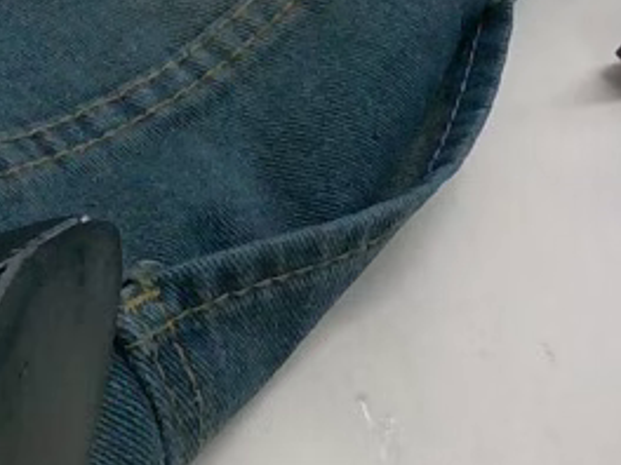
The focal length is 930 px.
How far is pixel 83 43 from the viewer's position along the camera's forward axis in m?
0.176

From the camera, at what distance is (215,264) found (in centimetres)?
16.1

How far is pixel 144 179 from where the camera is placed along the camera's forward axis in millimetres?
167

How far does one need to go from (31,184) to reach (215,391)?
0.047 metres

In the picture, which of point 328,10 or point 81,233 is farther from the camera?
point 328,10

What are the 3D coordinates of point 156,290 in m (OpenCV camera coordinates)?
(-0.025, 0.010, 0.155)

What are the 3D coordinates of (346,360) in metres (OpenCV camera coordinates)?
(0.007, 0.026, 0.189)

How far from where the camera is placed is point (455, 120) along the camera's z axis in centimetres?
20.9

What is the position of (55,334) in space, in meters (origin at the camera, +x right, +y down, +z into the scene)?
(-0.021, 0.009, 0.079)

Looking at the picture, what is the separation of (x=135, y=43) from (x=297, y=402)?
76 millimetres

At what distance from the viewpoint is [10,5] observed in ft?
0.569

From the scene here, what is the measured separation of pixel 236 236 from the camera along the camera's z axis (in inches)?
6.77

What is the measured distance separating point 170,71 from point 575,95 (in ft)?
0.379

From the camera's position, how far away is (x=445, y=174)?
7.29 inches

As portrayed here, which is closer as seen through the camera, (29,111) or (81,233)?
(81,233)

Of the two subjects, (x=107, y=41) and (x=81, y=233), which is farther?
(x=107, y=41)

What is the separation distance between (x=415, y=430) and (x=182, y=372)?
2.04 inches

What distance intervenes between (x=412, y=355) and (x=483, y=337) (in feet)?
0.055

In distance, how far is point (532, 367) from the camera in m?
0.194

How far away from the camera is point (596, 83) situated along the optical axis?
0.247 metres

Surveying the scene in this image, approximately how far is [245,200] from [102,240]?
80mm
